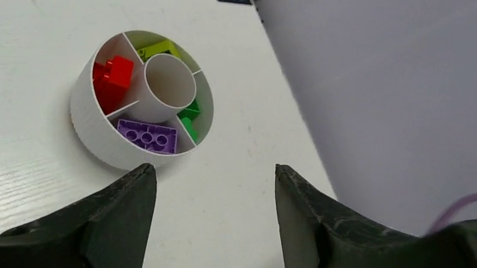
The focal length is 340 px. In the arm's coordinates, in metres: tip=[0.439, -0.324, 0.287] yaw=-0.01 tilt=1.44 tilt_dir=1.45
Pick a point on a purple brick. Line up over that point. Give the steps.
Purple brick: at (155, 138)
Spot straight below the gripper: (44, 252)
Error right in the image: about 0.063 m
Error up in the image: about 0.115 m
Image right, in the arm's axes = (cos(yaw), sin(yaw)) = (cos(-0.01), sin(-0.01)) = (1.000, -0.010)
Image up, in the arm's axes = (-sin(yaw), cos(yaw)) = (0.010, 1.000)
Move = error right * image right + error up * image up = 0.063 * (1.000, -0.010) + 0.115 * (0.010, 1.000) = (0.064, 0.114) m
Target = tip + move = (0.439, -0.324) + (0.064, 0.114) = (0.503, -0.210) m
Length of the move = sqrt(0.064^2 + 0.114^2) = 0.131 m
Lined up to begin with (within 0.02 m)? 0.131 >= 0.02, so no
